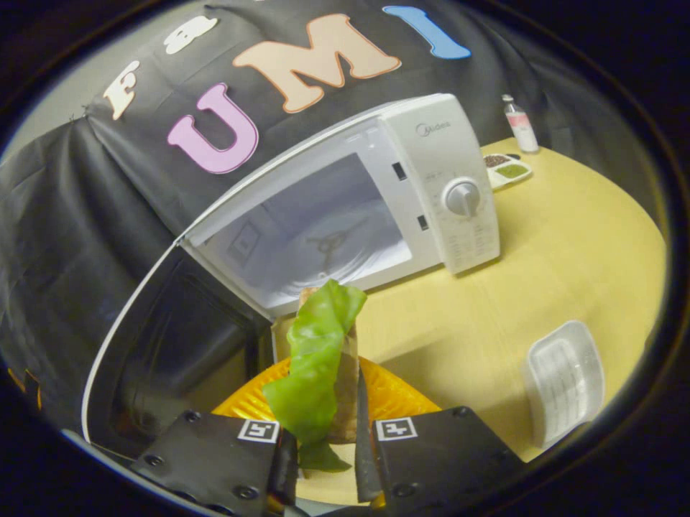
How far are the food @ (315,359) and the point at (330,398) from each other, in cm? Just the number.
2.2
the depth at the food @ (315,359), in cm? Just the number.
9.6
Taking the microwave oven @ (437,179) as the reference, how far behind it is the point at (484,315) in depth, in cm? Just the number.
4.2
